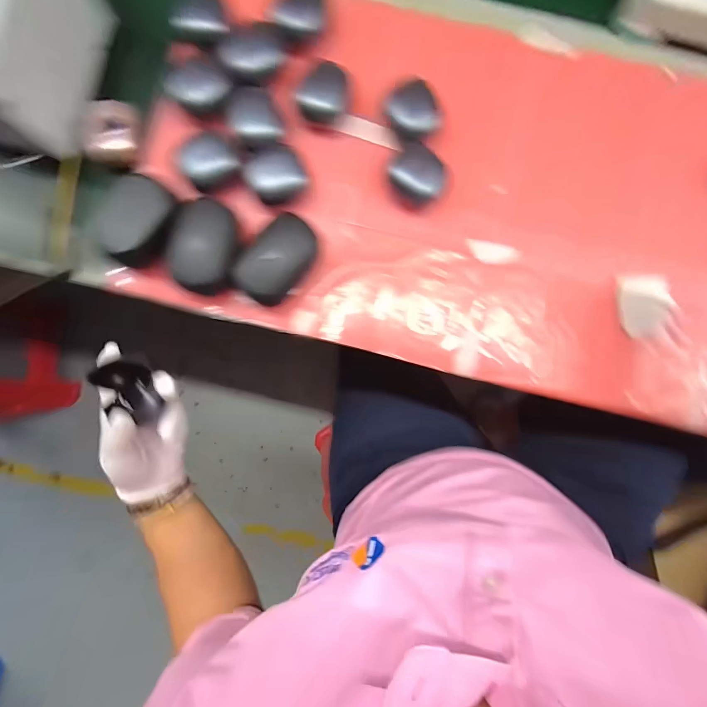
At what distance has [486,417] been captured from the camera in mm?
793

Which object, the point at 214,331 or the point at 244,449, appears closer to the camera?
the point at 214,331

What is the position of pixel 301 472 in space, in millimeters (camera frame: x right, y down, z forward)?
(-164, 373, 1026)

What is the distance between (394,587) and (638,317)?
33.1 centimetres

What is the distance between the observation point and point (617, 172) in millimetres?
327

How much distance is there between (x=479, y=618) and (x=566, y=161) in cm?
39.4

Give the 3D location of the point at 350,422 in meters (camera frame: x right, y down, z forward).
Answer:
(-0.005, 0.113, 0.539)

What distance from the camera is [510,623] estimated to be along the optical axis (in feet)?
0.608

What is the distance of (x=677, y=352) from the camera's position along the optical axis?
316mm

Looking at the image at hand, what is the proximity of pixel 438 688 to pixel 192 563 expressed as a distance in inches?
10.45

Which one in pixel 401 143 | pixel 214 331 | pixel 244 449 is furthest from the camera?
pixel 244 449

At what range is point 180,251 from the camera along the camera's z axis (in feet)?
0.926

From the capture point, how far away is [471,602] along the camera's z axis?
201mm

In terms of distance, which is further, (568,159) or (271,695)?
(568,159)

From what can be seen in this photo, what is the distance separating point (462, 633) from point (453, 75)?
443 millimetres

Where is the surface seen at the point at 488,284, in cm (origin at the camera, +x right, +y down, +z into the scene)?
(13.3, -6.8, 32.1)

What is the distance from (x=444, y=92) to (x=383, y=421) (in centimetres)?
42.5

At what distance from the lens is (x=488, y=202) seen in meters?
0.321

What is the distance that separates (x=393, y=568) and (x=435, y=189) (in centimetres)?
31.8

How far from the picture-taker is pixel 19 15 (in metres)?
0.252

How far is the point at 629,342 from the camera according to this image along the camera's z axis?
1.054 ft

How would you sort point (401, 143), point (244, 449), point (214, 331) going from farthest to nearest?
point (244, 449), point (214, 331), point (401, 143)

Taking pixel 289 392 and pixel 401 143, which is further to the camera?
pixel 289 392
